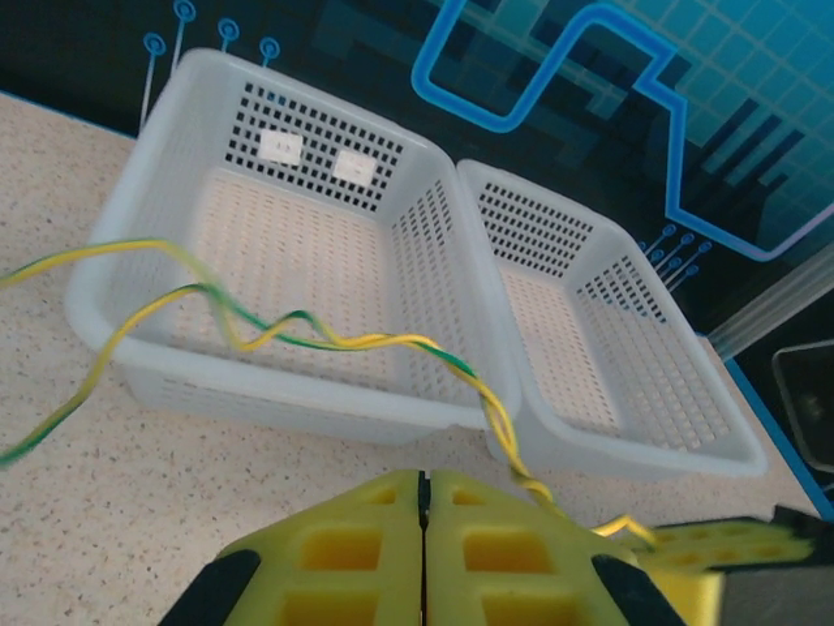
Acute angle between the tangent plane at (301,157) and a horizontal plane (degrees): 75°
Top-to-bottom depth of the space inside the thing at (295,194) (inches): 3.9 in
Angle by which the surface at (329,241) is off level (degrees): 0°
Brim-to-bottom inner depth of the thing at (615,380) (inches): 3.8 in
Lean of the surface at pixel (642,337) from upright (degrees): 14°
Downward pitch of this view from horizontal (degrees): 38°
